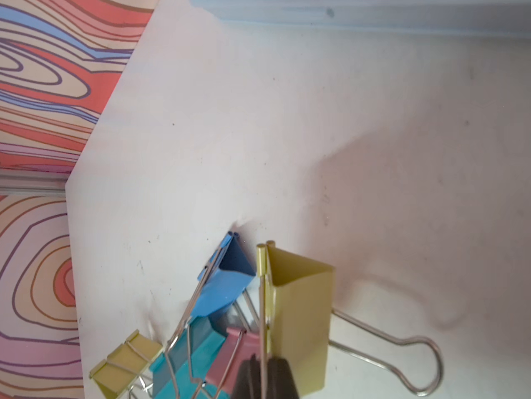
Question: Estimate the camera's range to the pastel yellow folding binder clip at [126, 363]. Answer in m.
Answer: 0.243 m

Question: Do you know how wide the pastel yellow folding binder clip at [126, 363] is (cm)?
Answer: 3.2 cm

